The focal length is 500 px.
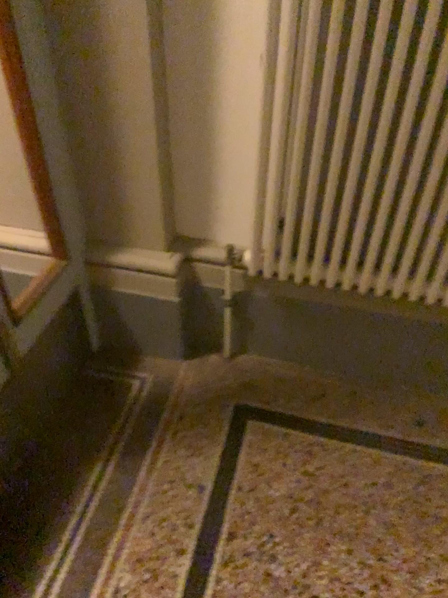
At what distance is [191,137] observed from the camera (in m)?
1.40

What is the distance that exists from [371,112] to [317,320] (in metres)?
0.70

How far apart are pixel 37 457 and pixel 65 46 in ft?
3.69

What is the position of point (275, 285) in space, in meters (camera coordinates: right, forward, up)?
(0.17, 1.58, 0.02)

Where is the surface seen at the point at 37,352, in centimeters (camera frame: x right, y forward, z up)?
(-53, 142, -17)

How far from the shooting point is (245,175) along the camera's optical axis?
1.44m

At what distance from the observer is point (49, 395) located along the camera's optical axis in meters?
1.54

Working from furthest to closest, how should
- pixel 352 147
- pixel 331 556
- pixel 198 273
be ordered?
pixel 198 273, pixel 331 556, pixel 352 147

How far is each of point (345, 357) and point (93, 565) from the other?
99cm

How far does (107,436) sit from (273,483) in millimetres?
521

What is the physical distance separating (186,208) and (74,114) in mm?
416

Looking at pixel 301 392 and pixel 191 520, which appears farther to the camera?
pixel 301 392

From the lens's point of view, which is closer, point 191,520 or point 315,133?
point 315,133

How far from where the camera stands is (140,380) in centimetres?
172

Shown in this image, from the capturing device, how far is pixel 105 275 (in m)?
1.61

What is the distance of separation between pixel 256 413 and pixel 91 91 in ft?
3.50

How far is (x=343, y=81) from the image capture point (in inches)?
43.9

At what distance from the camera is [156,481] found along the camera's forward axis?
1434mm

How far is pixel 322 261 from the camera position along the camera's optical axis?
1.46 metres

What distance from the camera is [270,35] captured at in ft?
3.65

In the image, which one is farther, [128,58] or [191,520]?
[191,520]

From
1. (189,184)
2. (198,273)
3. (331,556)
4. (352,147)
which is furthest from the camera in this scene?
(198,273)

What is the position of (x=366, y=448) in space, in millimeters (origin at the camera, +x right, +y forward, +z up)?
(438, 1534, -476)
